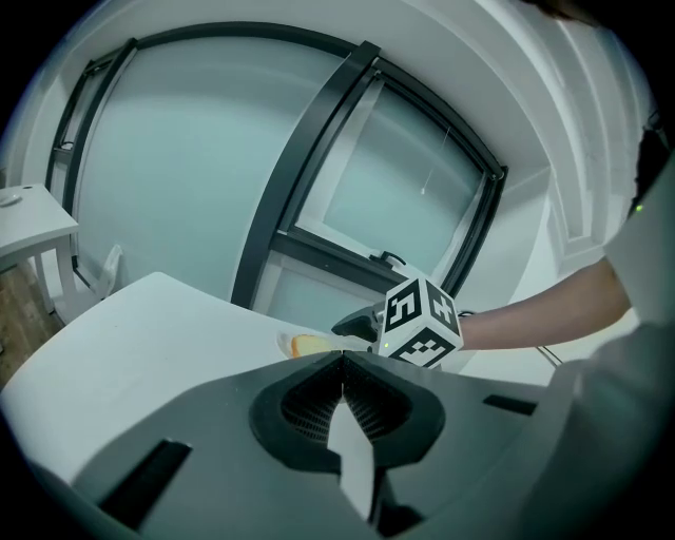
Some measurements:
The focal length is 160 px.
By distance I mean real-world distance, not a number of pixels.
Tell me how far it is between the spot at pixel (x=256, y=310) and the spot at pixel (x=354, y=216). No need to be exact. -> 58 centimetres
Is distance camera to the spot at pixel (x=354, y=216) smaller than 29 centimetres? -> no
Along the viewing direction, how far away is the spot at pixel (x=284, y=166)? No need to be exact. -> 42 centimetres
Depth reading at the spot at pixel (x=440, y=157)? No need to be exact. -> 57 centimetres
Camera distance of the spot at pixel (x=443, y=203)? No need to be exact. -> 64 centimetres
